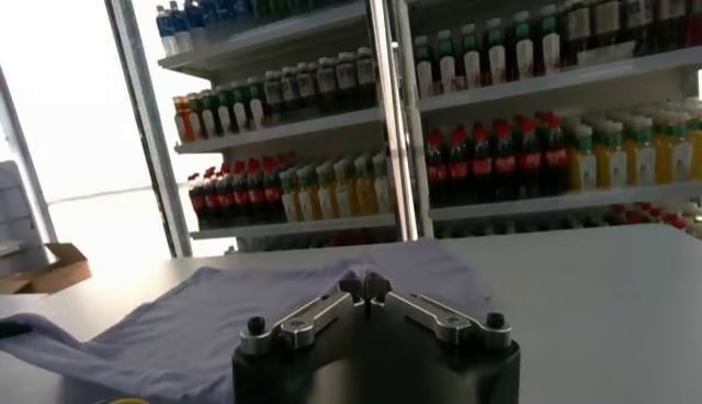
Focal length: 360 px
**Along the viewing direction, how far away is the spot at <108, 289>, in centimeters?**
Estimated at 72.8 cm.

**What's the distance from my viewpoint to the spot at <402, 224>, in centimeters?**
110.2 cm.

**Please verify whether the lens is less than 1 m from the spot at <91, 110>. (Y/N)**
N.

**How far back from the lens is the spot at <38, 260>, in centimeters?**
Approximately 266.5 cm.

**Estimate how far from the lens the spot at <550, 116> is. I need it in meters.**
Roughly 1.130 m from the viewpoint.

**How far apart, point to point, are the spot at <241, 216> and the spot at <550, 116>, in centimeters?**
They're about 114.7 cm apart.

